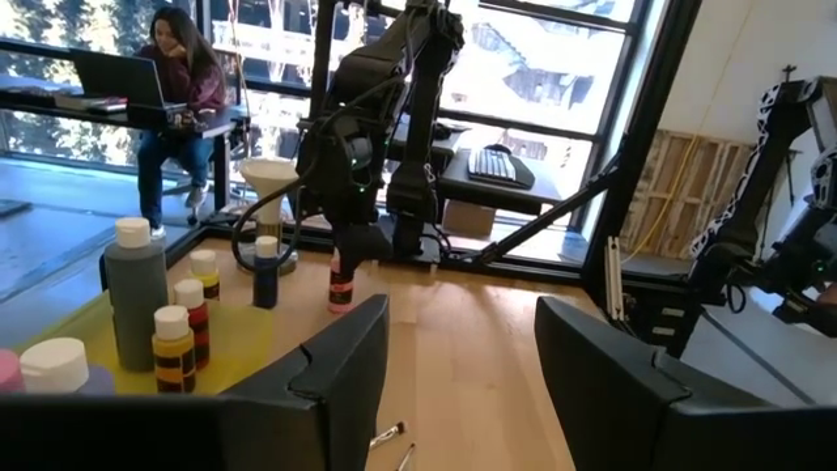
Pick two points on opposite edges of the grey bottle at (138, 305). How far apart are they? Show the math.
Real size ≈ 16.2 cm
Edges: (130, 217), (144, 371)
Size in the image = √((144 − 130)² + (371 − 217)²) = 155 px
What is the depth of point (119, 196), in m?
2.896
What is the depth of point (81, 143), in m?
3.025
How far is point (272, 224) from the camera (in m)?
0.669
